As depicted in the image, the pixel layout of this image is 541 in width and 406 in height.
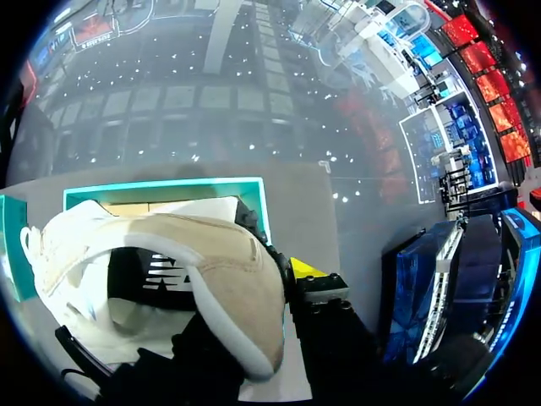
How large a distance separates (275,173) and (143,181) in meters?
0.334

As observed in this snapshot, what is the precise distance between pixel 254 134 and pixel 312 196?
0.788 ft

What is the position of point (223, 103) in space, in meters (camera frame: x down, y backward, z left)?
(-0.268, -0.463, 0.148)

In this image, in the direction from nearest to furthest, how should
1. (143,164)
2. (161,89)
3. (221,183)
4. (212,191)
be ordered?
1. (221,183)
2. (212,191)
3. (143,164)
4. (161,89)

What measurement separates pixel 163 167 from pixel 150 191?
0.140 meters

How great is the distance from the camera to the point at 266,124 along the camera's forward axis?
0.515 m

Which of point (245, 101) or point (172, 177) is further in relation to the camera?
point (245, 101)

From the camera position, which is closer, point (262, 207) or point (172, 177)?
point (262, 207)

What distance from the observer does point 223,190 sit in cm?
29.9

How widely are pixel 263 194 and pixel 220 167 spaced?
18.0 cm

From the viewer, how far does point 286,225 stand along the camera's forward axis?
0.453 metres

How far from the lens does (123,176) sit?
0.308m

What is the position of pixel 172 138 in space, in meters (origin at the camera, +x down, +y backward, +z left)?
(-0.138, -0.371, 0.246)

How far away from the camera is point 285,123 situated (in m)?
0.557

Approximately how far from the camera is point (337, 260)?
498 mm

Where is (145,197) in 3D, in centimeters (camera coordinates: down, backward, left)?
(0.4, -26.8, 23.5)

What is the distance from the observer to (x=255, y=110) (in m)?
0.509

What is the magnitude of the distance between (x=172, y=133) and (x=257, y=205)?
29.0 centimetres

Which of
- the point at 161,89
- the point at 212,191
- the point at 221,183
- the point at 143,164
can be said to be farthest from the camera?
the point at 161,89

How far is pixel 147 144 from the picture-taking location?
341 mm

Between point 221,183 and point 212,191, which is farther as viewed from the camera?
point 212,191

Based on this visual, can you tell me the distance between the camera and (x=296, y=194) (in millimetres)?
480

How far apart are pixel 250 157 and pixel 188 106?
227 millimetres
